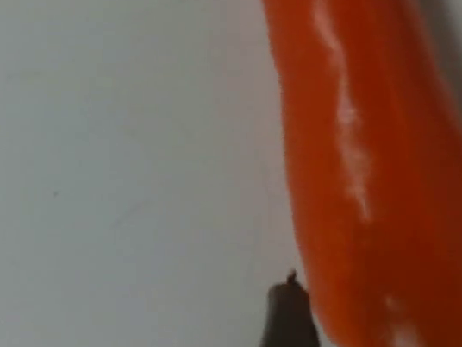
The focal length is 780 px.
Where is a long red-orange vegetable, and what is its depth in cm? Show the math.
Position in the image: (365, 131)
Edges: (282, 120), (441, 78)
Size in pixels = √((441 − 282)² + (120 − 78)²) = 164 px
Real size ≈ 3.3 cm
Distance from the camera = focal length × real size ÷ size in pixels = 780 × 3.3 ÷ 164 = 15.7 cm
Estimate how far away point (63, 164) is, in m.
0.179
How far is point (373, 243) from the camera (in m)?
0.152
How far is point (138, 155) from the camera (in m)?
0.180
